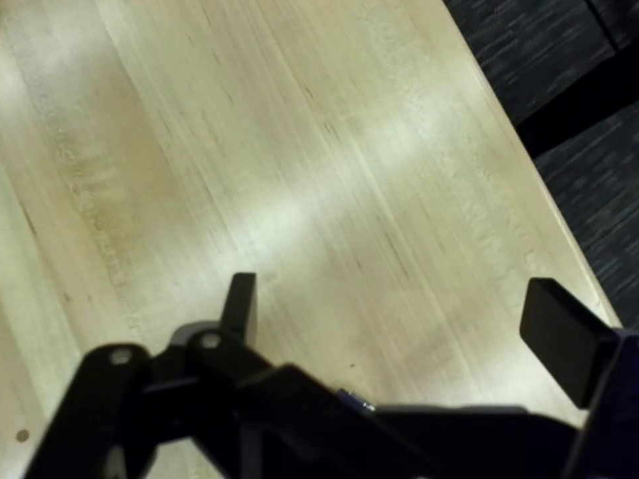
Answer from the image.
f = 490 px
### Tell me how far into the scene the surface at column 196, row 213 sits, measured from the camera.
0.257 m

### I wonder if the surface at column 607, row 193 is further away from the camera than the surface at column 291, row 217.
Yes

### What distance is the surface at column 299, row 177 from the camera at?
0.264 m

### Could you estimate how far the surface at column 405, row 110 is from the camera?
0.276 m

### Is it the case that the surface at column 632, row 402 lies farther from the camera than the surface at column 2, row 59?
No

